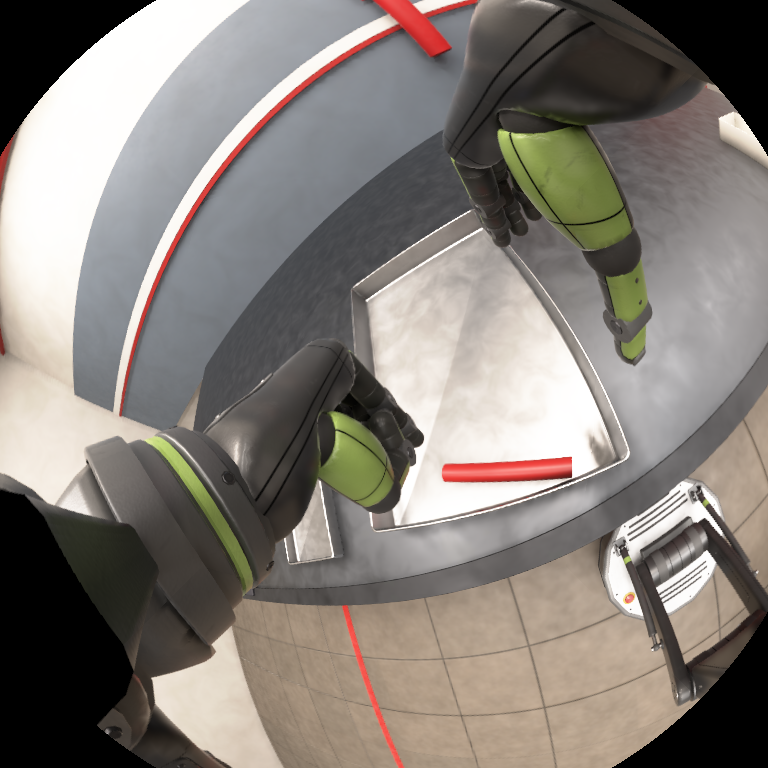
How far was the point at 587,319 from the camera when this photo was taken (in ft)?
1.06

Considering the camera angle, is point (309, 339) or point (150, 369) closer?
point (309, 339)

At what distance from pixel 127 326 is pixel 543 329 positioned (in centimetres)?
274.6

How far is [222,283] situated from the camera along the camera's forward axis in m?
1.62

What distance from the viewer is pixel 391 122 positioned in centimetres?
105.2

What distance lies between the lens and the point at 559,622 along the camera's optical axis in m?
0.64

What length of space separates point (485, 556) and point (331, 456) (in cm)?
33.0

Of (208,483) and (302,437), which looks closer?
(208,483)

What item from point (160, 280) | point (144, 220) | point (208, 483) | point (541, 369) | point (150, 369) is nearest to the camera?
point (208, 483)

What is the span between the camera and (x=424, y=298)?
0.55 m

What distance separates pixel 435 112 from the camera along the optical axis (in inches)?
40.00

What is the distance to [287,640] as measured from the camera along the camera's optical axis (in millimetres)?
1410

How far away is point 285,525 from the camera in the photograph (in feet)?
0.24

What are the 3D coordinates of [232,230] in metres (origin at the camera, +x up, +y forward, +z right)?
(0.996, 1.356, -0.983)

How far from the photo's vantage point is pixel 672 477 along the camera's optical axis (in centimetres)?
17.4

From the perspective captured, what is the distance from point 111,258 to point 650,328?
263.8 cm

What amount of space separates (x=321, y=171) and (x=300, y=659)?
349.0 centimetres

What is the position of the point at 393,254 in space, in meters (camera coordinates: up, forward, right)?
(0.365, 0.698, 0.027)

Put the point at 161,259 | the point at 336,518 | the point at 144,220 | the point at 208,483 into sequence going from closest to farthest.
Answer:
1. the point at 208,483
2. the point at 336,518
3. the point at 144,220
4. the point at 161,259

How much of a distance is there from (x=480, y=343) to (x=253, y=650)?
3.42 meters

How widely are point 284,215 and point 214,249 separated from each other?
0.54 meters

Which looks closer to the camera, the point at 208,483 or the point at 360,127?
the point at 208,483

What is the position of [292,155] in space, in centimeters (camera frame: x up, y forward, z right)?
(132.7, 110.1, -53.1)
